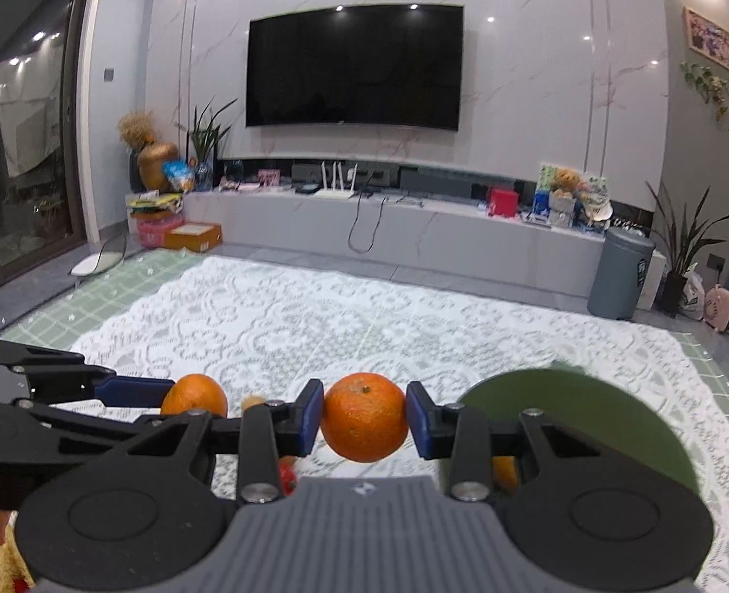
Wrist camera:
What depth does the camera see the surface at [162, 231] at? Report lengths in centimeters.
The picture puts the surface at [162, 231] at a depth of 194 cm.
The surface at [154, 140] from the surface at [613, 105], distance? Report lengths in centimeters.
A string stretched from the surface at [154, 140] to the surface at [613, 105] would measure 296 cm.
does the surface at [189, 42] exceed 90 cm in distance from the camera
yes
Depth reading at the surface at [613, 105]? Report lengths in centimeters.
The z-distance from the camera to the surface at [613, 105] is 136 cm.
